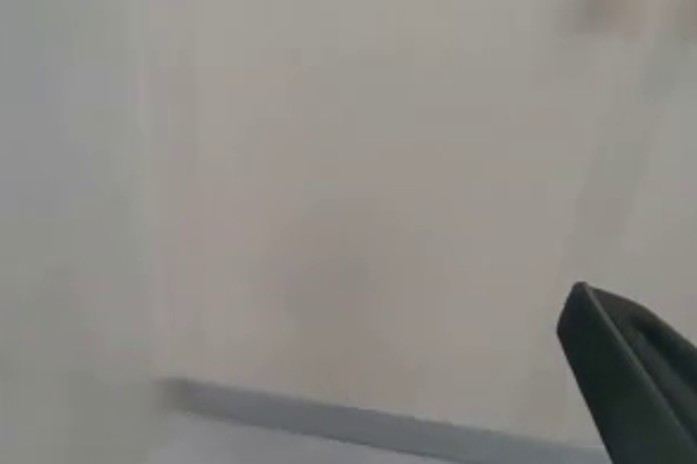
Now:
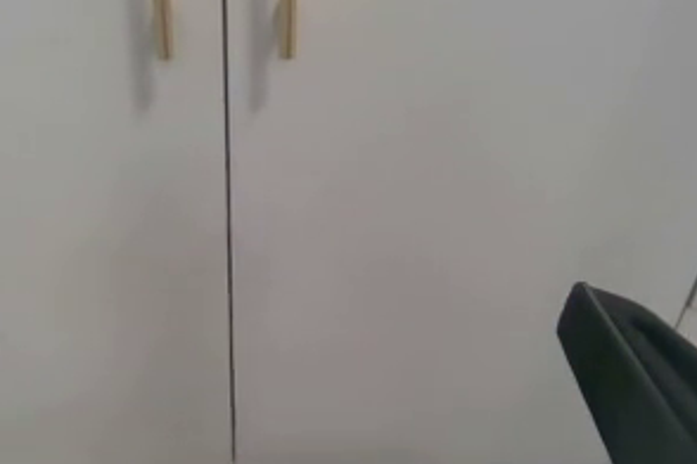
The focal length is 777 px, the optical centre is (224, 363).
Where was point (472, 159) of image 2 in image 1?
out of view
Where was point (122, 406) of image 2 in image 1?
[450, 355]
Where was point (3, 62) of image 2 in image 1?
[457, 34]
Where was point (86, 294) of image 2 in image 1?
[456, 247]
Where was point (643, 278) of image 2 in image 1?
out of view
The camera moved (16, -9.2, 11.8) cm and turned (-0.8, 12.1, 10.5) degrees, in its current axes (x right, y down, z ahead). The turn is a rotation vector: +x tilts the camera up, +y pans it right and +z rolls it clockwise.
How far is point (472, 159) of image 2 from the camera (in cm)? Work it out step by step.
Match in image 1: out of view, so can't triangulate
Depth by eye: about 59.5 cm
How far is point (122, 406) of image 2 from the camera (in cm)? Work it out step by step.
Match in image 1: (450, 355)
Lens distortion: small
With the camera's turn undone = (450, 355) rotated by (0.8, -12.1, -10.5) degrees = (275, 320)
Disparity in x = 275 - 122 = 153 px
Pixels from centre = 275 - 224 = 51 px
Depth = (focal length * move right - pixels from centre * move ahead) / disparity = (777 * 16 - 51 * 11.8) / 153 = (12432 - 601.8) / 153 = 11830.2 / 153 = 77.3 cm
